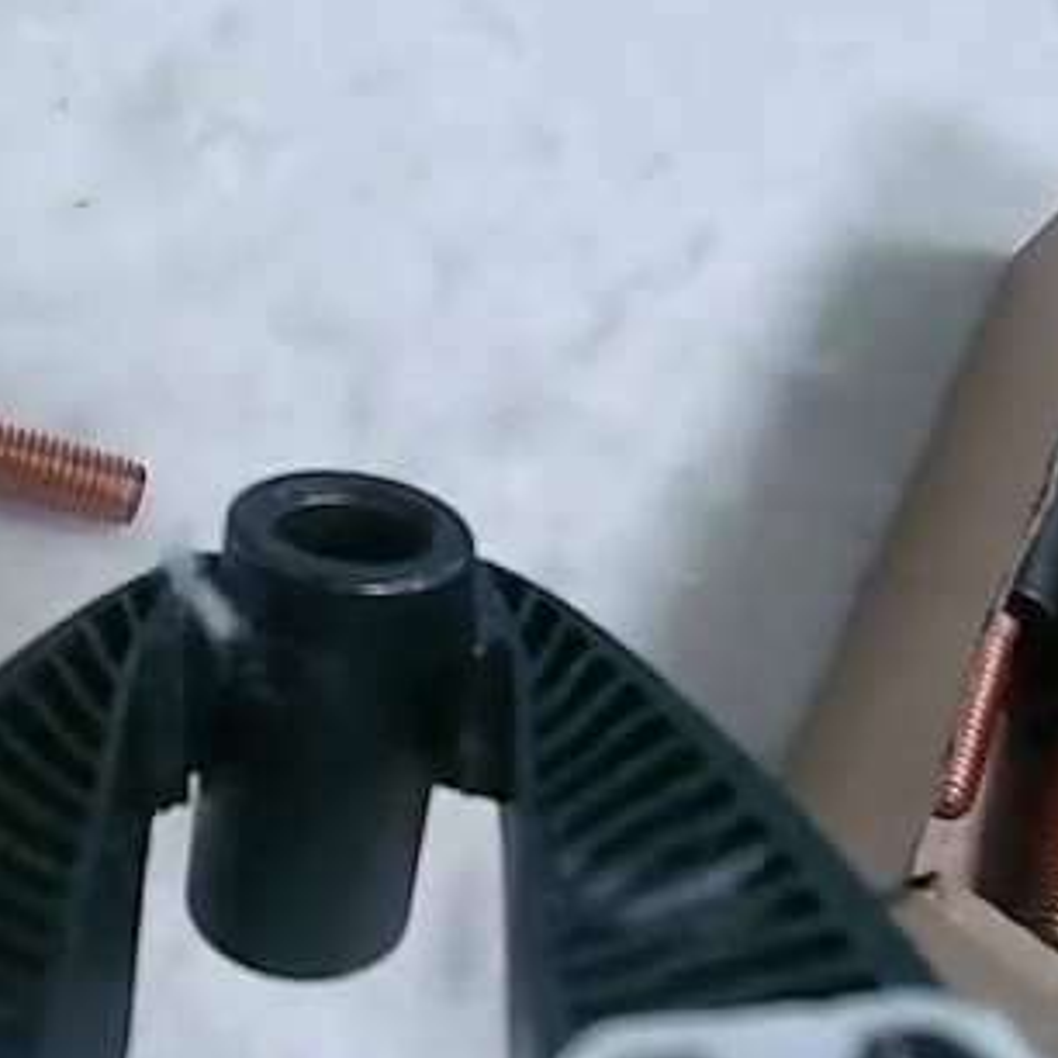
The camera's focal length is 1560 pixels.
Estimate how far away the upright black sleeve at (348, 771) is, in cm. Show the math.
Physical size ~ 4.2 cm
Opposite edges: (336, 474), (357, 968)
Apparent size = sqrt((357 - 336)**2 + (968 - 474)**2) = 494 px
Distance = focal length * physical size / apparent size = 1560 * 4.2 / 494 = 13.3 cm
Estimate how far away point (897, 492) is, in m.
0.245
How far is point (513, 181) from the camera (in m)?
0.258
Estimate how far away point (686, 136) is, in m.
0.272
